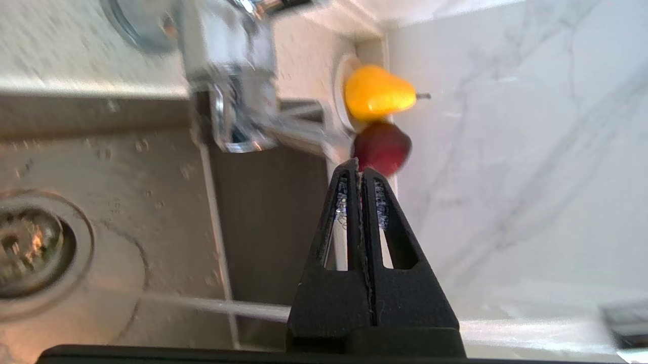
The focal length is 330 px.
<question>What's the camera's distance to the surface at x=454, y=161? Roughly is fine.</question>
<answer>Roughly 47 cm.</answer>
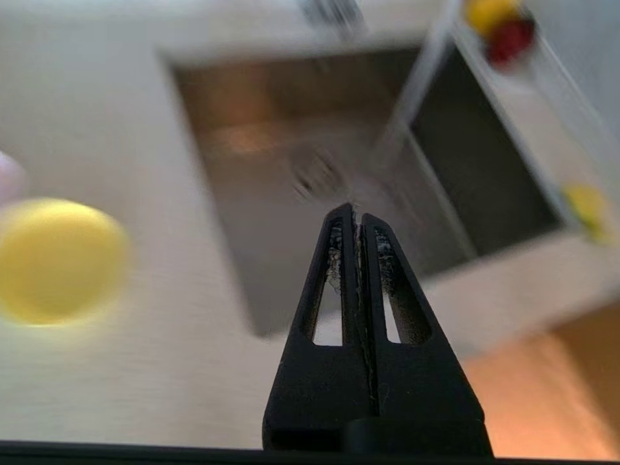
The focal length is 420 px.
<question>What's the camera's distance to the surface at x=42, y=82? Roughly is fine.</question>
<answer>Roughly 50 cm.</answer>
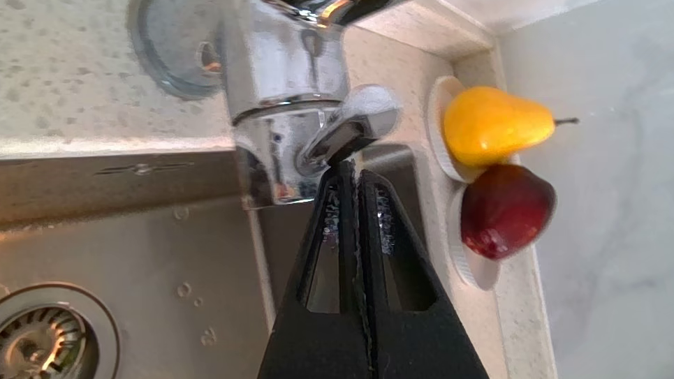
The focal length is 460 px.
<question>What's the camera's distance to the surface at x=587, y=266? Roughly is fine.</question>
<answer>Roughly 45 cm.</answer>
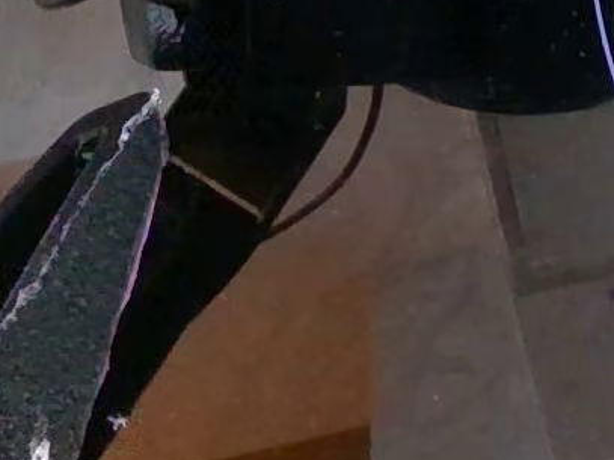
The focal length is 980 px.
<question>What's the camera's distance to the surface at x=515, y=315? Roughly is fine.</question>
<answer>Roughly 16 cm.</answer>
